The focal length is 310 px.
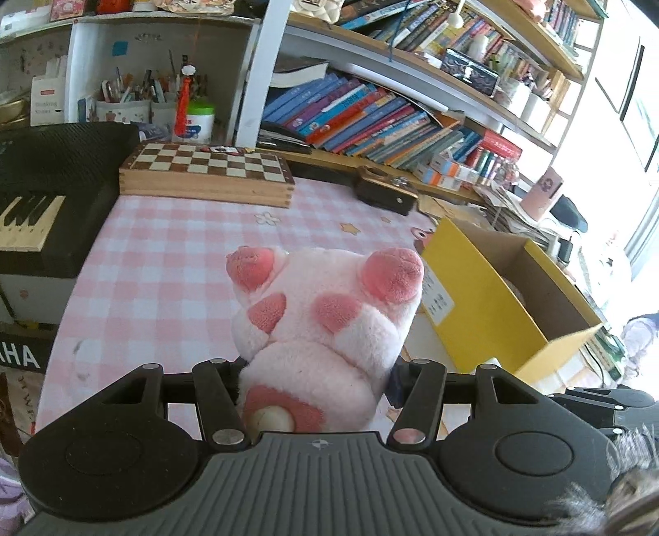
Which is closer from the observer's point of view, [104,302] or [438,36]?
[104,302]

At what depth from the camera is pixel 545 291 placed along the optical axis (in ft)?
1.38

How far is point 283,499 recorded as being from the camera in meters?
0.04

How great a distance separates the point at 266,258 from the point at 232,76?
2.531 feet

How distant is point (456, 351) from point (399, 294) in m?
0.29

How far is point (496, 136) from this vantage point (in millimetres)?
789

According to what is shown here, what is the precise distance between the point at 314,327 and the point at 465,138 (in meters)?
0.89

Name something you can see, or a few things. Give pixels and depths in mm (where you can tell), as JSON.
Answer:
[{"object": "bookshelves", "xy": [370, 115], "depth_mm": 656}, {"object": "yellow box", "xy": [486, 305], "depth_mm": 303}, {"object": "keyboard", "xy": [45, 181]}]

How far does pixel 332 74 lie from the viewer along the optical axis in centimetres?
57.4

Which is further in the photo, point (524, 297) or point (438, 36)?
point (438, 36)

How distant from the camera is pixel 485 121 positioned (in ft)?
3.02

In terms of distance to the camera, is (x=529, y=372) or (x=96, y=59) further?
(x=96, y=59)

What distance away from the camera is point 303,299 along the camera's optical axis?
0.10 m

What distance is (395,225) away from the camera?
1.917 feet

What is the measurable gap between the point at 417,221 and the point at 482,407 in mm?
615

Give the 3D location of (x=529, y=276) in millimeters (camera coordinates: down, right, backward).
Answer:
(4, 375, -454)

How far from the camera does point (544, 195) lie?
685 millimetres

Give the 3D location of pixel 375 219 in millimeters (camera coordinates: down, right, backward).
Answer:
(-104, 109, -576)
